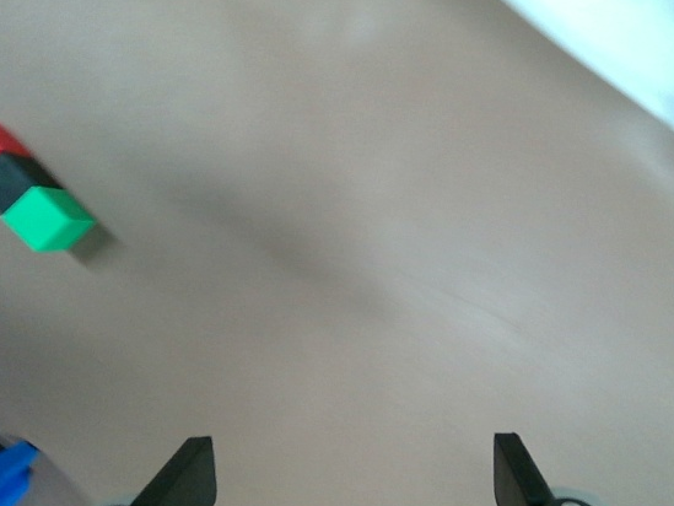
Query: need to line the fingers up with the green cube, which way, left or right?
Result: From what I can see, left.
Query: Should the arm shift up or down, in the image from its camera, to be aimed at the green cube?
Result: Up in the wrist-cam view.
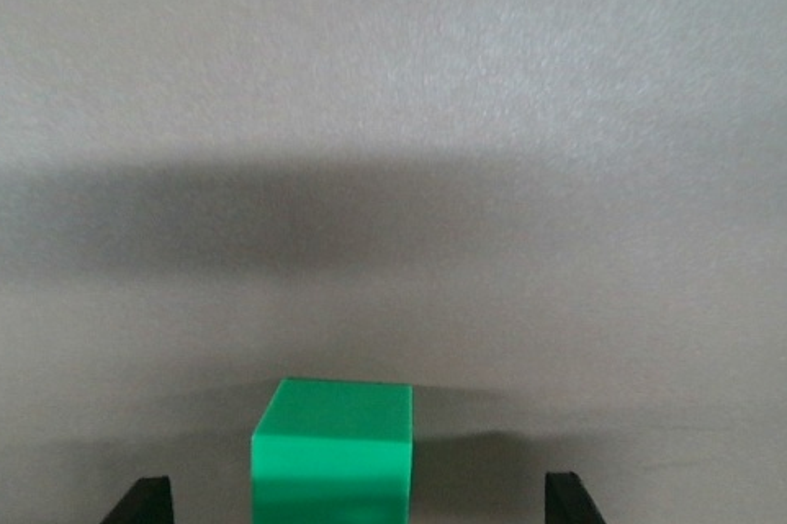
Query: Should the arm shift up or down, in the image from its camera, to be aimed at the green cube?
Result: Up in the wrist-cam view.
